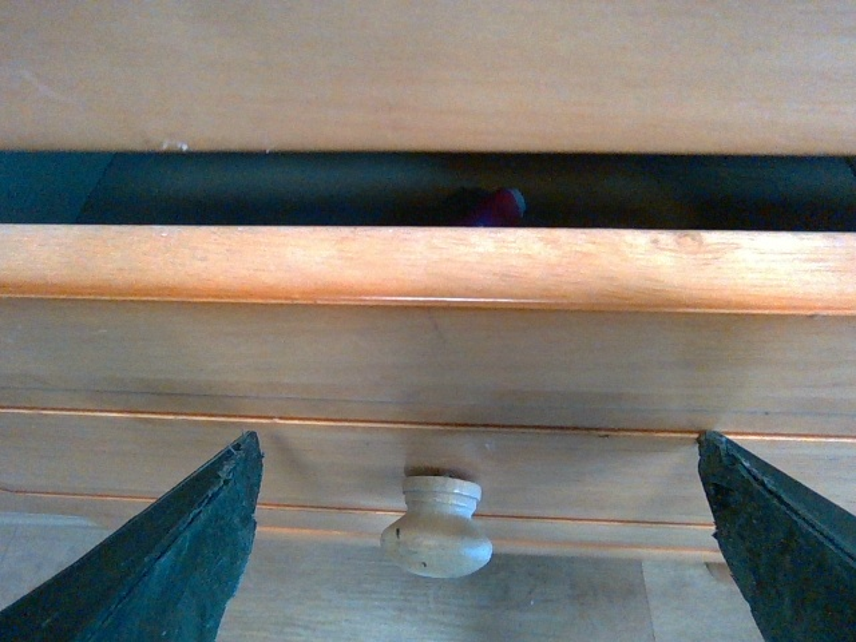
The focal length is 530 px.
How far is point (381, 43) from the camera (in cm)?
6.2
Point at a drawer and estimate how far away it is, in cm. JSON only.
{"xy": [428, 266], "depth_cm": 6.8}
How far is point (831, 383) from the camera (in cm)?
8.0
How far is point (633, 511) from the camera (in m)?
0.13
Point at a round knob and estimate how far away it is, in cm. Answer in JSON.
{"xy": [436, 527], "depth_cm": 11.5}
